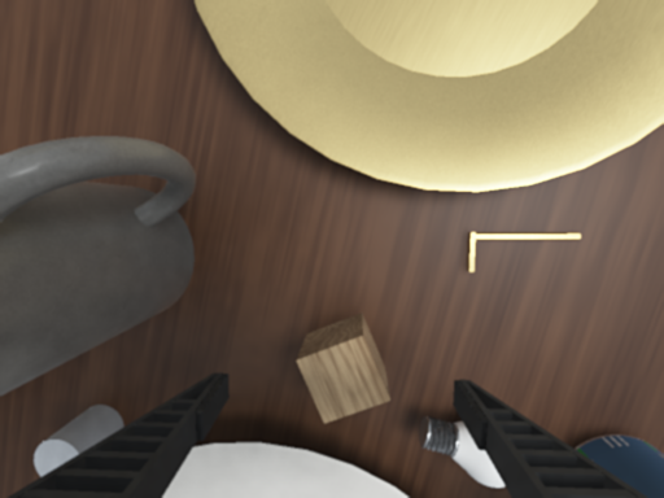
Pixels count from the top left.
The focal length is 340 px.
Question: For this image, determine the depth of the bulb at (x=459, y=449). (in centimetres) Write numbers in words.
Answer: Fifteen centimetres

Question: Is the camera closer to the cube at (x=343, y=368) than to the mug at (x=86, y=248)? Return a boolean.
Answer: False

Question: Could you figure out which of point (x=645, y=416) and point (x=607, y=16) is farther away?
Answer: Point (x=645, y=416)

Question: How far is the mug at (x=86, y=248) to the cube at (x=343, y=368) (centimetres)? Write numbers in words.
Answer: Ten centimetres

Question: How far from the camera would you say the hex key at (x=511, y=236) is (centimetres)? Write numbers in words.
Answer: Fifteen centimetres

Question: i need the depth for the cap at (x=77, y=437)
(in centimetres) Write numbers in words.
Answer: Sixteen centimetres

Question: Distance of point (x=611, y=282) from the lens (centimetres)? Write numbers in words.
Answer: Fifteen centimetres

